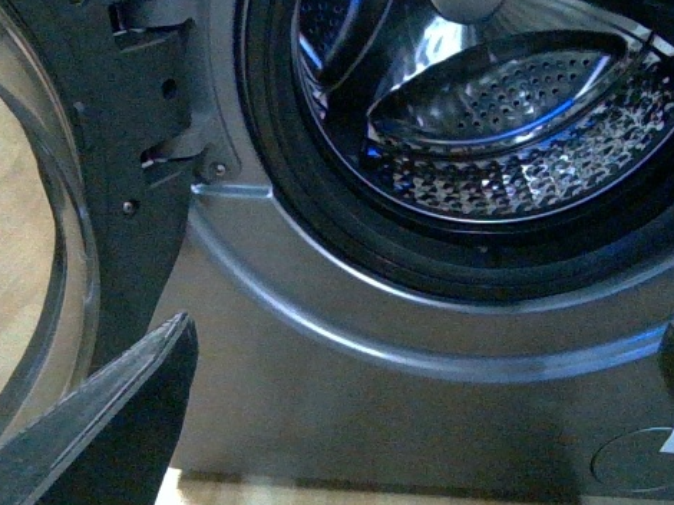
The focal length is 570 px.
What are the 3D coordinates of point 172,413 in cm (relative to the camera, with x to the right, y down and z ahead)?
(-2.6, 2.6, 9.3)

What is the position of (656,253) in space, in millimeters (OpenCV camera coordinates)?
(255, 1, 442)

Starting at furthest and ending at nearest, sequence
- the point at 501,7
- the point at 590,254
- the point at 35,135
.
the point at 501,7
the point at 590,254
the point at 35,135

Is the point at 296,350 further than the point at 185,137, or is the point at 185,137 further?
the point at 296,350

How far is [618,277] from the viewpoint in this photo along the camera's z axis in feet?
1.497

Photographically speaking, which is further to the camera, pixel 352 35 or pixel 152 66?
pixel 352 35

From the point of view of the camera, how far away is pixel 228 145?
0.406 metres

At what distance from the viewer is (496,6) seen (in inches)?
29.67

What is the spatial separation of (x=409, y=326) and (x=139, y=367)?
42.3 cm

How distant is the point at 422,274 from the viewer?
0.478 meters

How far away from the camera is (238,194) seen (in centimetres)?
42.8

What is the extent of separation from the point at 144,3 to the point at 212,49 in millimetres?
53

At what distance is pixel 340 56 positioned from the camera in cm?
78.3

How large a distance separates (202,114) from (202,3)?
72mm

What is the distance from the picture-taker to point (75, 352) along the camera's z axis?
294mm

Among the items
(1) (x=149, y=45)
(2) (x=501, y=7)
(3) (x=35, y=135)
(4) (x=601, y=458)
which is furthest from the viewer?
(2) (x=501, y=7)

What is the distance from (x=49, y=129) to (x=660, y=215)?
16.63 inches

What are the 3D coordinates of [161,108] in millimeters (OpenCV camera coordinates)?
(-106, -87, 347)

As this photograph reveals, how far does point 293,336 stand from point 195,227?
5.23 inches

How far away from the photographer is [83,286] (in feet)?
0.912

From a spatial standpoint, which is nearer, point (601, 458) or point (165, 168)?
point (165, 168)

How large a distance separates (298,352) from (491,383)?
6.95 inches

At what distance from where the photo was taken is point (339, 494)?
64.6cm
